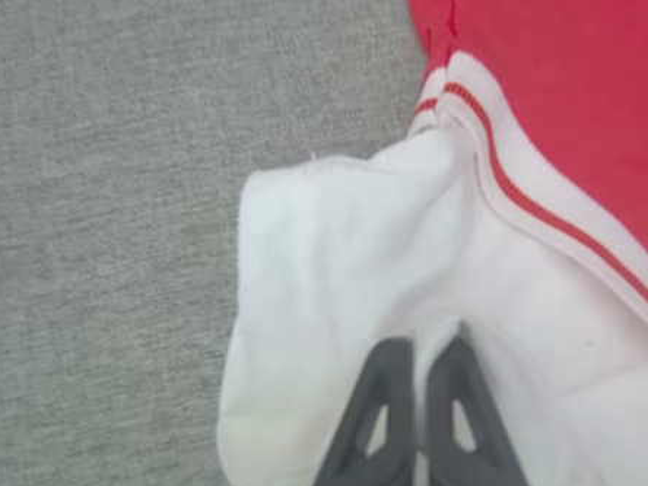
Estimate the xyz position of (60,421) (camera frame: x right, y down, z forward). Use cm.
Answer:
(-5.5, 3.8, 15.9)

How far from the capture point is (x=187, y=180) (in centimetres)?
17.4

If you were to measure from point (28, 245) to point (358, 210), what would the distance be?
0.074 m

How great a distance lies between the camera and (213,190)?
6.81 inches

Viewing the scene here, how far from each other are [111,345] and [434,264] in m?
0.072

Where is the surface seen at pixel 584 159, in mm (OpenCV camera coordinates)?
(63, -21, 167)

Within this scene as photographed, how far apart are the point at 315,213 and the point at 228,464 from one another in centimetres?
5.6

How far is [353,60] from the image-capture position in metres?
0.183

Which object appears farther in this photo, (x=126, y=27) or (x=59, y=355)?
(x=126, y=27)

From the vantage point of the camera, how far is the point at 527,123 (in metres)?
0.171

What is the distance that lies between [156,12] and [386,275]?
0.295 ft

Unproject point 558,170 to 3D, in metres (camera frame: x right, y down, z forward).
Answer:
(0.056, -0.018, 0.166)

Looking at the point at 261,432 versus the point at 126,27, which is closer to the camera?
the point at 261,432

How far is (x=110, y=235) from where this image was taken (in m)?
0.171

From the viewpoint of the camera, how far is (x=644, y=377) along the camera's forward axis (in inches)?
5.91

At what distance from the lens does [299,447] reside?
0.148 meters

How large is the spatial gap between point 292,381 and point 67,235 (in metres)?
0.062

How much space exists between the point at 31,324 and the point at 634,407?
0.437 ft

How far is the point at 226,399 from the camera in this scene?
152mm

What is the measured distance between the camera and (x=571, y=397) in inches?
5.86

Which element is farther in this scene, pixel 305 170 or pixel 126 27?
pixel 126 27
